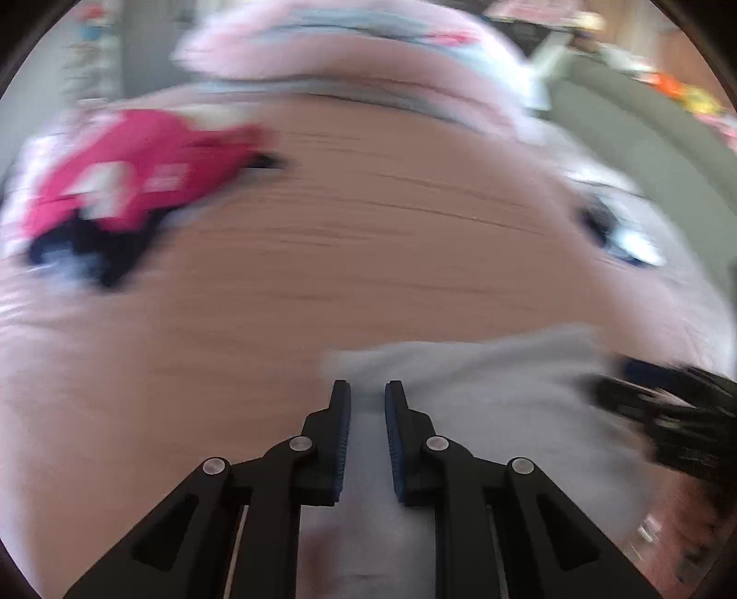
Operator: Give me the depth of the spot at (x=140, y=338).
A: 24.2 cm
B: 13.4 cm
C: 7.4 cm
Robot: B
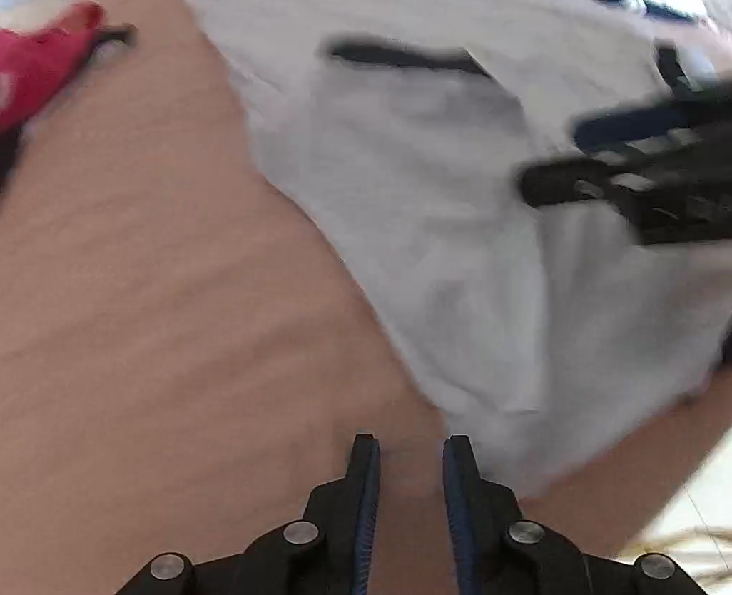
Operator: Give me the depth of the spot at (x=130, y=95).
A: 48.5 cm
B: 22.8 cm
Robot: B
